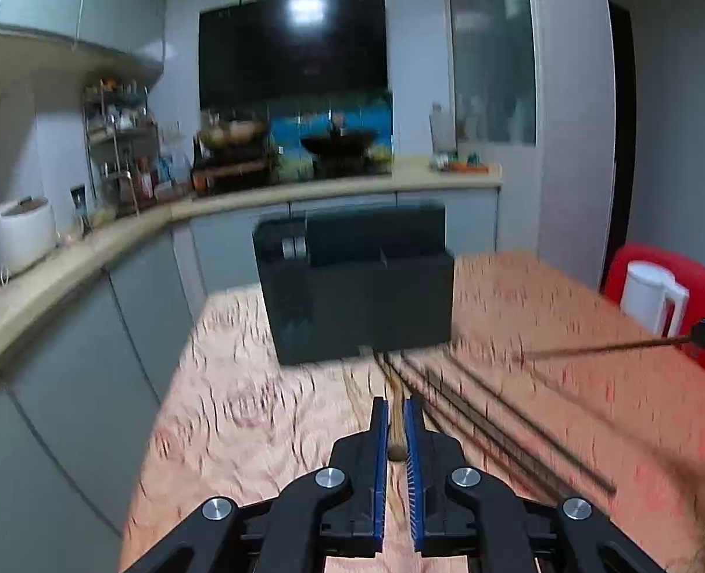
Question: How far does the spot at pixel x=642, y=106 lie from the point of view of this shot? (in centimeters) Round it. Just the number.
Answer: 150

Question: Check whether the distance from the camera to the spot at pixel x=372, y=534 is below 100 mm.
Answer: Yes

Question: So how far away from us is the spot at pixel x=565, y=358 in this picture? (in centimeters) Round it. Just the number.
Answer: 37

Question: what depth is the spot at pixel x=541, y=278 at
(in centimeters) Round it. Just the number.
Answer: 58

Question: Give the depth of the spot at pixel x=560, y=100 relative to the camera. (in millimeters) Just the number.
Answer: 830

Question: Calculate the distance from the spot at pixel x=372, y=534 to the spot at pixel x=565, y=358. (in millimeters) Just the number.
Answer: 401

